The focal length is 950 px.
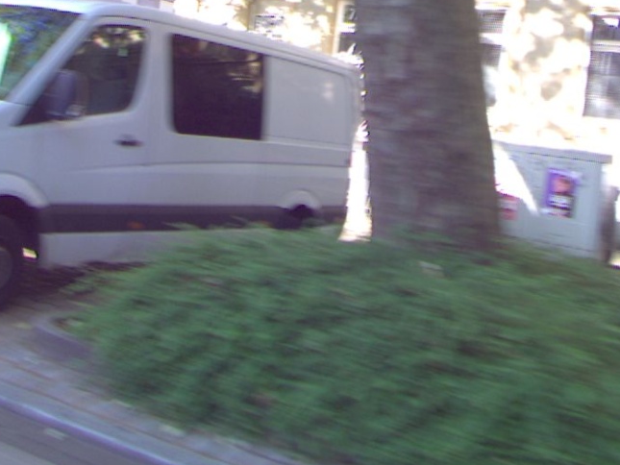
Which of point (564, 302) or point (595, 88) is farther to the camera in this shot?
point (595, 88)

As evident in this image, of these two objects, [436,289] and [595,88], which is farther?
[595,88]

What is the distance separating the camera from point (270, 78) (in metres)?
8.75

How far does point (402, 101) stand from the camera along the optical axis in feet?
18.2

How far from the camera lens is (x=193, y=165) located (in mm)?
7854

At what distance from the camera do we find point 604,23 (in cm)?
1607

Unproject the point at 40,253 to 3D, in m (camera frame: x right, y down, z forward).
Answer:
(-1.90, 0.14, 6.71)

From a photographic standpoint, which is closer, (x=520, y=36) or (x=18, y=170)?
(x=18, y=170)

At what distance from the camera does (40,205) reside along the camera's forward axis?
652 centimetres

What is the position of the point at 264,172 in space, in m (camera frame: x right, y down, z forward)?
(-0.42, -0.54, 8.77)

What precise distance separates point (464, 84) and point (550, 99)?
11661 mm

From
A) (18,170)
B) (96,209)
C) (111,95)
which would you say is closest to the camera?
(18,170)

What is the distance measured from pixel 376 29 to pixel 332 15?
13633 mm

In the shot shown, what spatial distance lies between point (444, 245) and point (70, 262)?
284 centimetres

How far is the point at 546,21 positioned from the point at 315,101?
860 centimetres

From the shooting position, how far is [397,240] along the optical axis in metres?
5.63

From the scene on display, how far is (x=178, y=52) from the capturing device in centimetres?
759

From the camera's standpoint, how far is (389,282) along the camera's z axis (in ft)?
17.0

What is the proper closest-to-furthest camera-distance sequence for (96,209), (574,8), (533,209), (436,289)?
(436,289) < (96,209) < (533,209) < (574,8)

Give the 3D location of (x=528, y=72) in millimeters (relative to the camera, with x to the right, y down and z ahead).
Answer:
(3896, -2755, 16779)

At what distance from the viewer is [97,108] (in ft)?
24.1

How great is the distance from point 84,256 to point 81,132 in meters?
0.91

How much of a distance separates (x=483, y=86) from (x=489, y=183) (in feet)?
1.86
